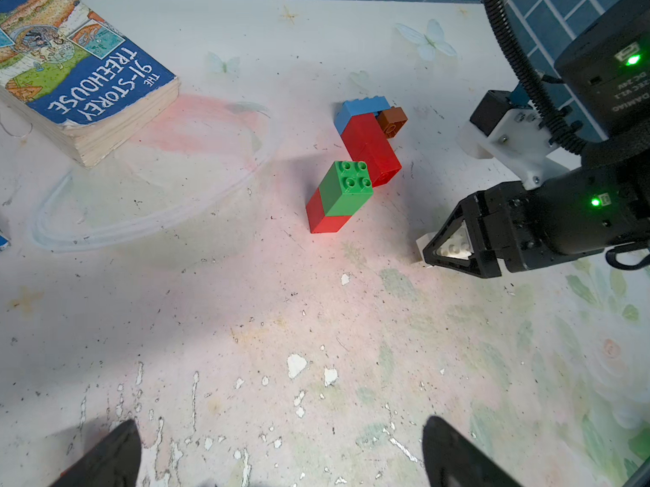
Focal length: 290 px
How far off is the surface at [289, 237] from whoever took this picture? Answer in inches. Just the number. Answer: 12.0
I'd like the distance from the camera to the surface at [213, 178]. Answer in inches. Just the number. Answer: 11.6
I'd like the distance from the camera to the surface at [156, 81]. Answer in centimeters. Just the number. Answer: 27.9
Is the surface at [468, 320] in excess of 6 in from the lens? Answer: Yes
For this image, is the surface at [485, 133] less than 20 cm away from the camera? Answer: No
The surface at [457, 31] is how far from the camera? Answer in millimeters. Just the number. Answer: 588
